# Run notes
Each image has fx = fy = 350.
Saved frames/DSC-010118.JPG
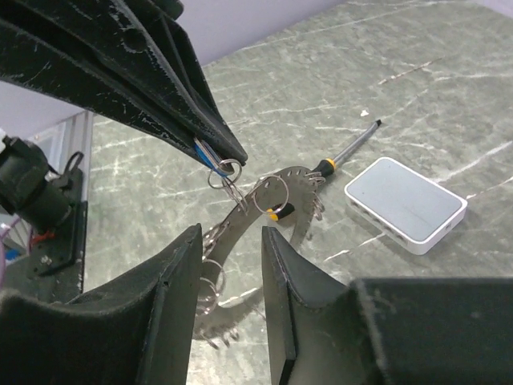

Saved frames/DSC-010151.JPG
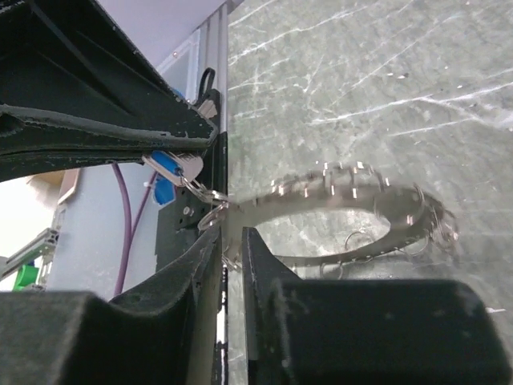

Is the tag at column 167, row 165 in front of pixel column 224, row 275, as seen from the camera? Yes
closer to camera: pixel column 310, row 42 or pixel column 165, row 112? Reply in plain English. Between pixel column 310, row 42 and pixel column 165, row 112, the lens is nearest to pixel column 165, row 112.
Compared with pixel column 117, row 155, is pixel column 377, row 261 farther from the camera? Yes
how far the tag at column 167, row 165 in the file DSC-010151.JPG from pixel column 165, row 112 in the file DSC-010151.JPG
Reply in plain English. Taking depth into account, the tag at column 167, row 165 in the file DSC-010151.JPG and pixel column 165, row 112 in the file DSC-010151.JPG are 22 millimetres apart.
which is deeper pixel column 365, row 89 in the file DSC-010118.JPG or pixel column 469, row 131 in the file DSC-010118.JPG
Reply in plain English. Between pixel column 365, row 89 in the file DSC-010118.JPG and pixel column 469, row 131 in the file DSC-010118.JPG, the one lying at greater depth is pixel column 365, row 89 in the file DSC-010118.JPG.
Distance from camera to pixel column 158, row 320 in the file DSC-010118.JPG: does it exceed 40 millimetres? Yes
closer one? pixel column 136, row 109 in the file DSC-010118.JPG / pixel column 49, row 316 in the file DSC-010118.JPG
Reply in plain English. Of pixel column 49, row 316 in the file DSC-010118.JPG and pixel column 136, row 109 in the file DSC-010118.JPG, the one nearer the lens is pixel column 49, row 316 in the file DSC-010118.JPG.
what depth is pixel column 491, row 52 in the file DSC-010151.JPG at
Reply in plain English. Pixel column 491, row 52 in the file DSC-010151.JPG lies at roughly 255 millimetres from the camera.
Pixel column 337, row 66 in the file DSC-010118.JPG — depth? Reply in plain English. Along the camera's viewing axis, pixel column 337, row 66 in the file DSC-010118.JPG is 574 millimetres out.
